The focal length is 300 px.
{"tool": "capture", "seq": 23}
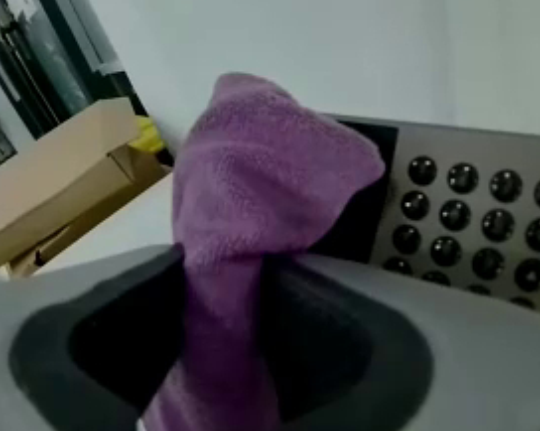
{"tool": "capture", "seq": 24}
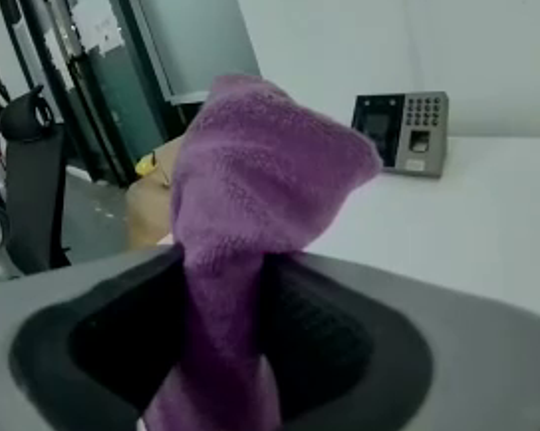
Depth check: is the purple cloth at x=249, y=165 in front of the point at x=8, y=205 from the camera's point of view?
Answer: yes
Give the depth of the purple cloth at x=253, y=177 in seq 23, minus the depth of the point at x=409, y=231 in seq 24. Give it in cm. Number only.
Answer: -29.0
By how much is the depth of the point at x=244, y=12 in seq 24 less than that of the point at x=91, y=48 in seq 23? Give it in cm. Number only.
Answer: 38.5
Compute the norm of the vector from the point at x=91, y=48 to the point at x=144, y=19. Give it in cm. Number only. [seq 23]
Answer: 102.5
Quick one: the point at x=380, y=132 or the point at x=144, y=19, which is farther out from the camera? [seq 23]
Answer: point at x=144, y=19
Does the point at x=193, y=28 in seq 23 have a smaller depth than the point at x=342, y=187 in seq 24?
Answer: no
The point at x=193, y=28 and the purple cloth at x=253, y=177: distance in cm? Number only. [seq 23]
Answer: 22.7
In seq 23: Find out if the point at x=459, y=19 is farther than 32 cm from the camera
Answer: no
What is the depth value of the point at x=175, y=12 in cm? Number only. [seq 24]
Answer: 107.9
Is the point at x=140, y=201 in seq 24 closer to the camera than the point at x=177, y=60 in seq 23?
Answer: no
